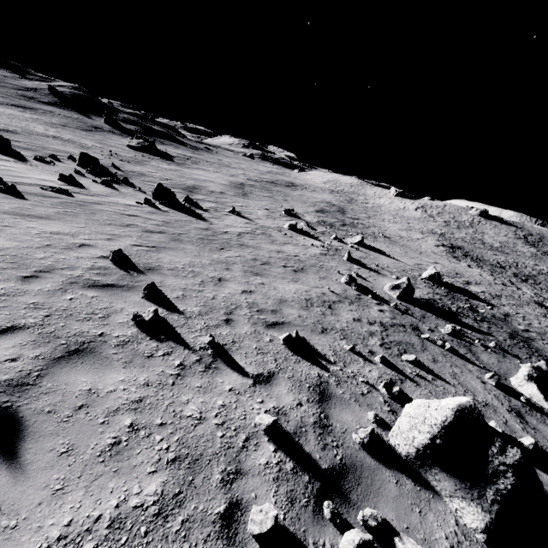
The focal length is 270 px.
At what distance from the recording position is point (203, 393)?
4.14 metres

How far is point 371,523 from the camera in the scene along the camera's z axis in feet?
9.95

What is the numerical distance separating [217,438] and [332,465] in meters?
1.61

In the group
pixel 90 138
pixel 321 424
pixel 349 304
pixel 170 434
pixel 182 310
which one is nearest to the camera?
pixel 170 434

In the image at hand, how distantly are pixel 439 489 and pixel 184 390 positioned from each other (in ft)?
12.9

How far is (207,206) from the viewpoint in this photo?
77.2ft

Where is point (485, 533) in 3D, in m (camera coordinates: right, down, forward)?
(2.71, 3.32, 3.50)

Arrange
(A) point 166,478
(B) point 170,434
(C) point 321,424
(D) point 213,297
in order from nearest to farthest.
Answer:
(A) point 166,478 → (B) point 170,434 → (C) point 321,424 → (D) point 213,297

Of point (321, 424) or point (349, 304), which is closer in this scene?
point (321, 424)

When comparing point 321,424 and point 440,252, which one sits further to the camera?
point 440,252

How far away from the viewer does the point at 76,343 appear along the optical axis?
422cm

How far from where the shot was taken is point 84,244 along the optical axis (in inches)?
323

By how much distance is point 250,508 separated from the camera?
2.85 meters

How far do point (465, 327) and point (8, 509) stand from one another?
16485 mm

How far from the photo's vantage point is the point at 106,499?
8.24ft

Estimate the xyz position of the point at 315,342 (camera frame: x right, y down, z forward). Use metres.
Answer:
(1.08, 1.77, 7.12)

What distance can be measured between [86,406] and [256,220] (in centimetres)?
2131

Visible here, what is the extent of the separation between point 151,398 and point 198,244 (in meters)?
9.32

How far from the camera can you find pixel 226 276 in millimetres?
9555

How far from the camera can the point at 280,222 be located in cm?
2602

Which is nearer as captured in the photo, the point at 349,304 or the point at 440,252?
the point at 349,304

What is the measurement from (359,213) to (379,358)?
155ft

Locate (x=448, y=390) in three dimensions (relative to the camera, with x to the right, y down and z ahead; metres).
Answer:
(4.58, 3.07, 7.21)
